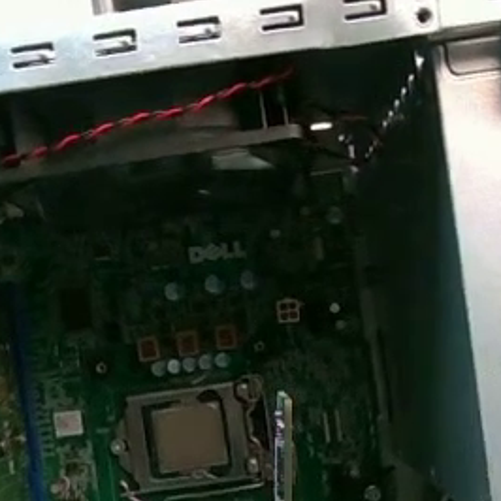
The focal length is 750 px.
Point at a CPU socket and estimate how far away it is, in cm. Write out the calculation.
Pixel: (194, 439)
Edges: (184, 388), (196, 489)
Size in pixels = sqrt((196 - 184)^2 + (489 - 388)^2) = 102 px
Physical size ≈ 4.7 cm
Depth = focal length * physical size / size in pixels = 750 * 4.7 / 102 = 34.6 cm
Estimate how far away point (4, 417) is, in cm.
31.7
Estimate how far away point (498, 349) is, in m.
0.208
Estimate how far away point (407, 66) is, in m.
0.223
